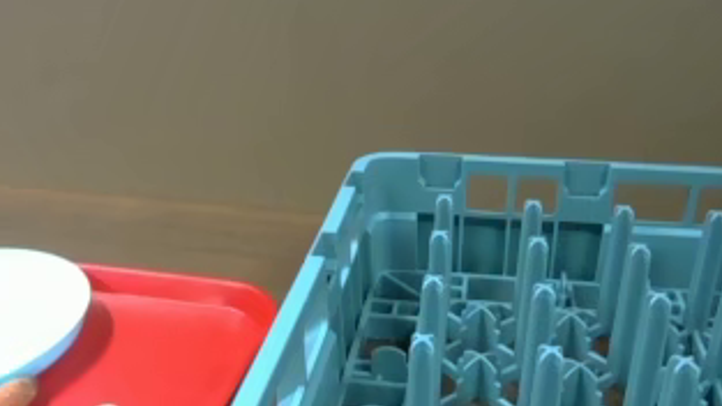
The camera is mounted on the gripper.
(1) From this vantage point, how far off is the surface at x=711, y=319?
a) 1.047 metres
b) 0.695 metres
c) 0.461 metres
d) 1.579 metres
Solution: c) 0.461 metres
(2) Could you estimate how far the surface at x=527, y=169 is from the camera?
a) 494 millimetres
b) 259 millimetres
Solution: a) 494 millimetres
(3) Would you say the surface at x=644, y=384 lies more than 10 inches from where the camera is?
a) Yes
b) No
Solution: a) Yes
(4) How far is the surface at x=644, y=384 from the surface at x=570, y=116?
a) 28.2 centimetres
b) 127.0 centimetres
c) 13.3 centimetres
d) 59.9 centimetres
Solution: a) 28.2 centimetres
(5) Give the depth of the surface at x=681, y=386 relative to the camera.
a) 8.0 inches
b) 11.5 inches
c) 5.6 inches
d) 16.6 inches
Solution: b) 11.5 inches
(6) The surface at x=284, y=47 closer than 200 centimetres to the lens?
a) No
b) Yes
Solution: b) Yes
